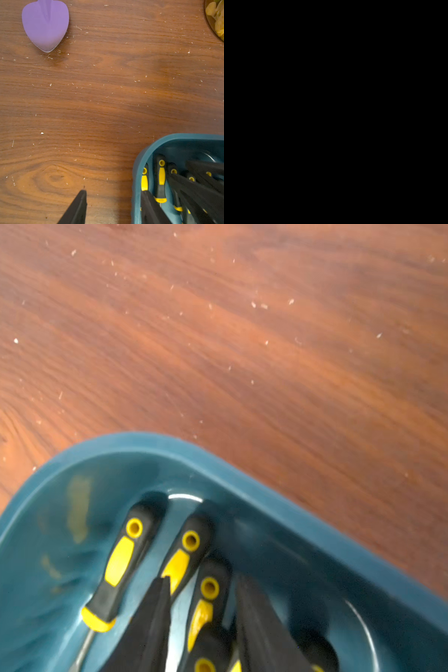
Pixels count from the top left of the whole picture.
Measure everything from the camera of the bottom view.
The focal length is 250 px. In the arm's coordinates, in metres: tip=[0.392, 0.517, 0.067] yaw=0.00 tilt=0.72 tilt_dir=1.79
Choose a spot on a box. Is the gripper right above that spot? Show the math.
Box: at (40, 572)
Going straight down, the gripper lands at: (198, 577)
Gap right in the image ≈ -0.067 m
Gap up in the image ≈ 0.003 m
Image right, in the arm's axes = (cos(yaw), sin(yaw)) = (cos(0.00), sin(0.00)) = (1.000, 0.000)
Image up, in the arm's axes = (-sin(yaw), cos(yaw)) = (0.000, 1.000)
Move = gap right × image right + gap up × image up = -0.067 × (1.000, 0.000) + 0.003 × (0.000, 1.000) = (-0.067, 0.003) m
Goal = tip + move = (0.392, 0.517) + (-0.067, 0.003) = (0.325, 0.520) m
Distance to move = √((-0.067)² + 0.003²) = 0.067 m
Lined up (within 0.02 m)? 0.067 ≥ 0.02, so no
